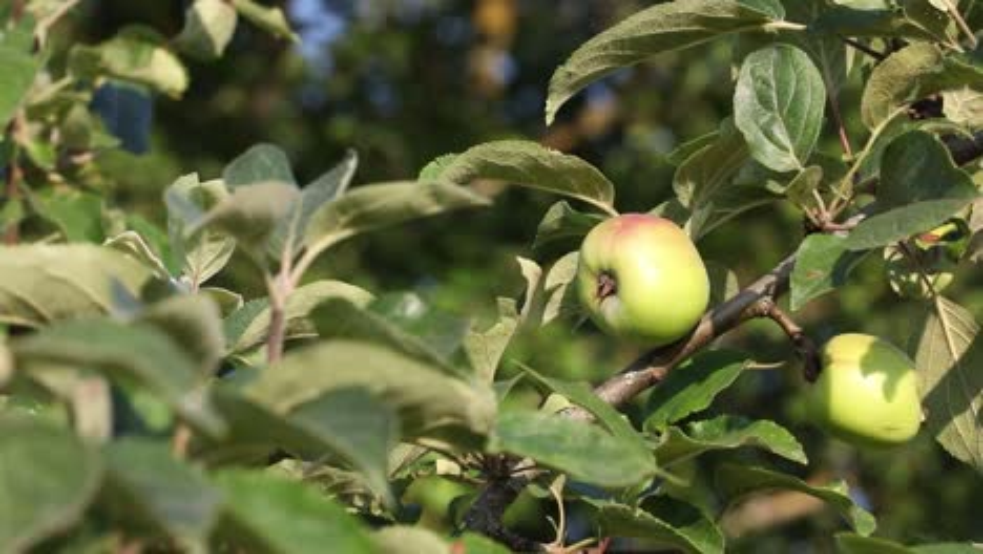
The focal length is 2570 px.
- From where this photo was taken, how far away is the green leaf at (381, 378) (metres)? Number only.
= 0.823
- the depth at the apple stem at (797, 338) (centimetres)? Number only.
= 113.7
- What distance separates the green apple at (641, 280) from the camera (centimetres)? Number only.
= 111.9
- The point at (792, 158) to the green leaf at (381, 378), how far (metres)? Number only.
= 0.346
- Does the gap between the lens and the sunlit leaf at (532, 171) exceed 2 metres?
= no
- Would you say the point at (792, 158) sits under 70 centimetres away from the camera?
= no
